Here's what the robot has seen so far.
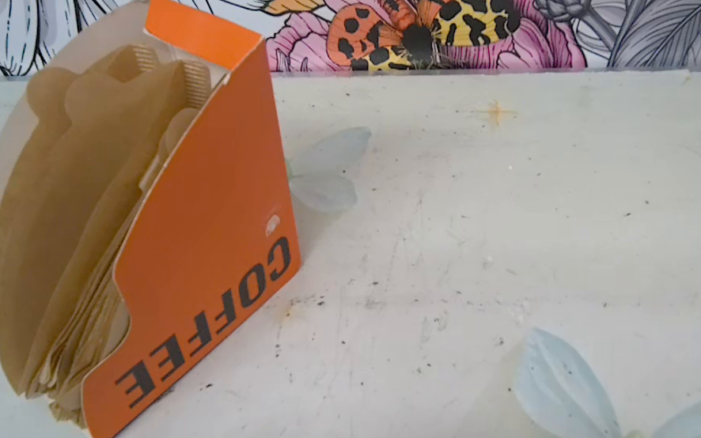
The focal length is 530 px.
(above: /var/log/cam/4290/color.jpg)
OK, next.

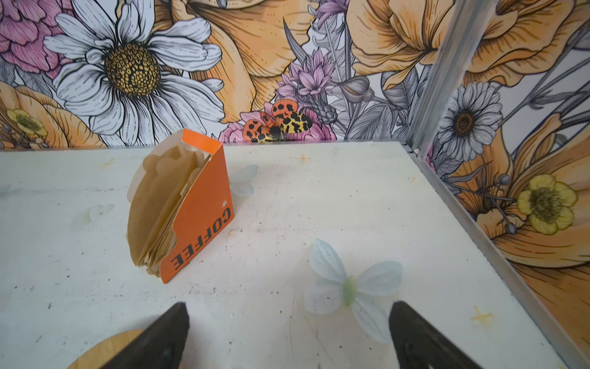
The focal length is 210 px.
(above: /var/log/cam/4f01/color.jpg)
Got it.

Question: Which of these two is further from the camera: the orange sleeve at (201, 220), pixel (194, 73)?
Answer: Pixel (194, 73)

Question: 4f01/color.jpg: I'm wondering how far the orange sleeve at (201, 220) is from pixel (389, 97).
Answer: 417 millimeters

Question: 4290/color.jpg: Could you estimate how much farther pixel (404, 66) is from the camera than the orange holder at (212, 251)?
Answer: 244 millimeters

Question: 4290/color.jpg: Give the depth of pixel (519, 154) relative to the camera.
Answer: 323 millimeters

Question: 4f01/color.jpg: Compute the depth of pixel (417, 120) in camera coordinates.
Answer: 441 millimeters

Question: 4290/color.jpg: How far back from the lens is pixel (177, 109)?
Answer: 200 millimeters

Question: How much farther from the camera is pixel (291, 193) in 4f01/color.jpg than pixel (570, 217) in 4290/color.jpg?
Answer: 53 millimeters

